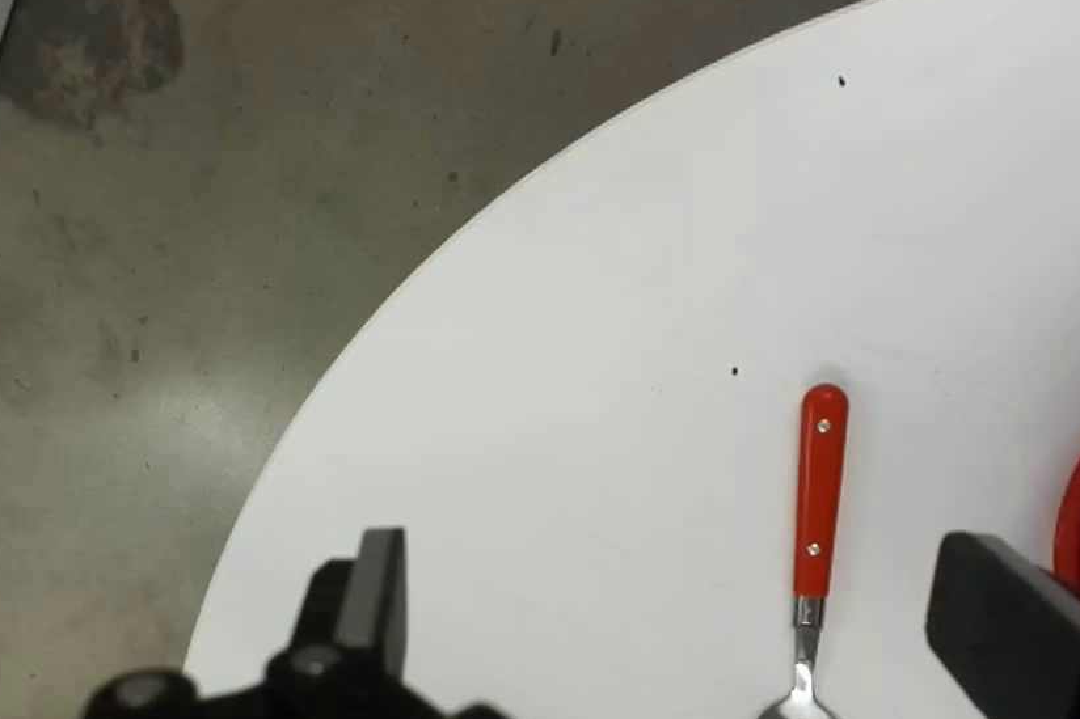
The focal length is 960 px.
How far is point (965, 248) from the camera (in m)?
0.375
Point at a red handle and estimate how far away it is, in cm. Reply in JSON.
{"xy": [825, 400], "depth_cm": 39.2}
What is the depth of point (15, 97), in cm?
144.7
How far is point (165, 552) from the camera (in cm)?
141.6
